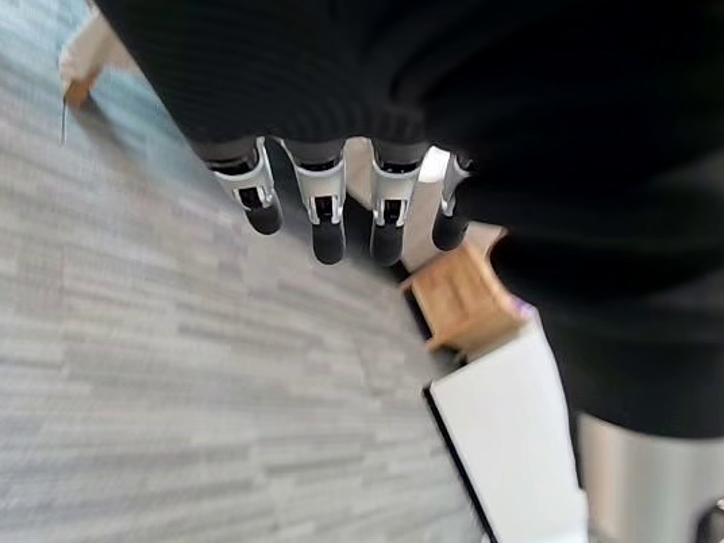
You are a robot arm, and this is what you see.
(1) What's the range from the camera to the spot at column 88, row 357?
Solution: Its depth is about 79.7 centimeters.
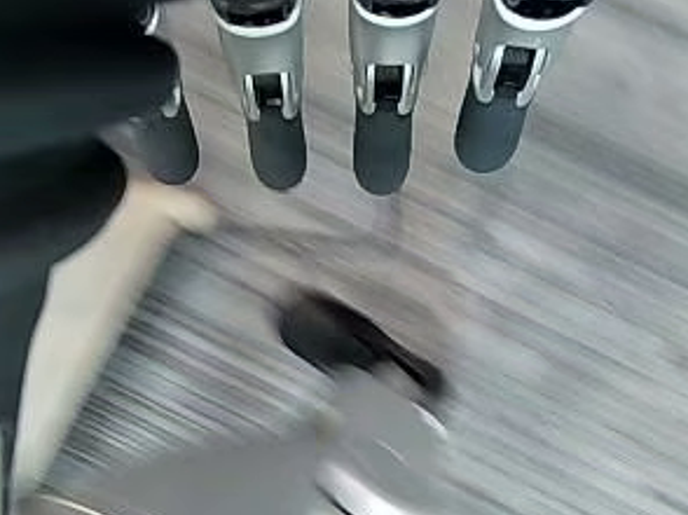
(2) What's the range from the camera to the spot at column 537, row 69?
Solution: Its depth is about 17.0 centimeters.
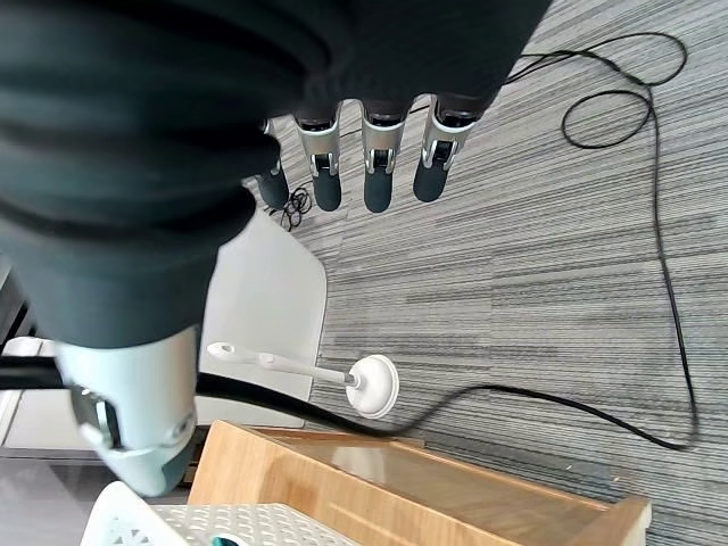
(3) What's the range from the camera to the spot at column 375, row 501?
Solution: Its depth is about 25.6 centimeters.
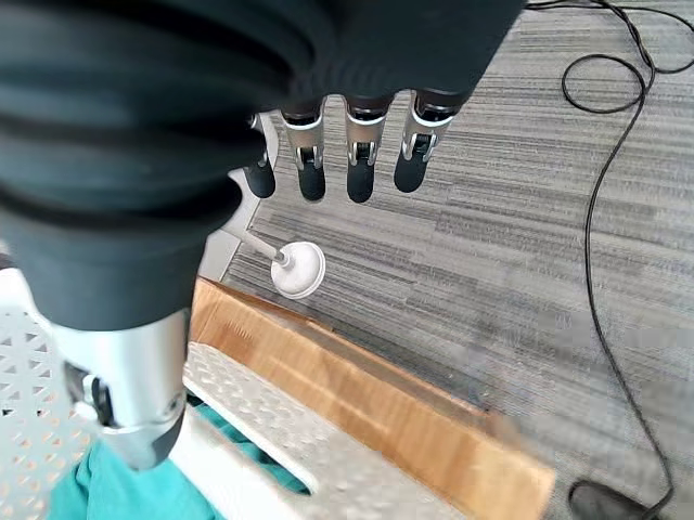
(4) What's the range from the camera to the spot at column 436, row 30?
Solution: Its depth is about 6.4 centimeters.
